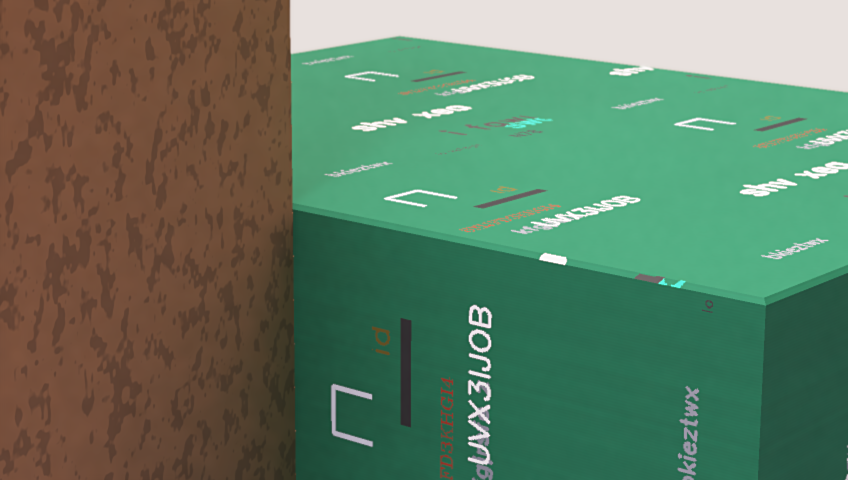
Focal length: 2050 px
<question>Out of pixel (7,472) and pixel (372,468), which is closer in?
(1) pixel (7,472)
(2) pixel (372,468)</question>
<answer>1</answer>
<question>camera to pixel (480,117) distance pls
(1) 4.0 in
(2) 16.2 in
(3) 8.1 in</question>
<answer>2</answer>
<question>nearer the camera? pixel (13,147) or pixel (441,67)
(1) pixel (13,147)
(2) pixel (441,67)</question>
<answer>1</answer>
<question>what is distance of pixel (161,8) to the camera
(1) 23.0 in
(2) 11.1 in</question>
<answer>2</answer>
<question>What depth would a depth sensor at the camera report for pixel (826,141)?
(1) 15.3 in
(2) 32.2 in</question>
<answer>1</answer>
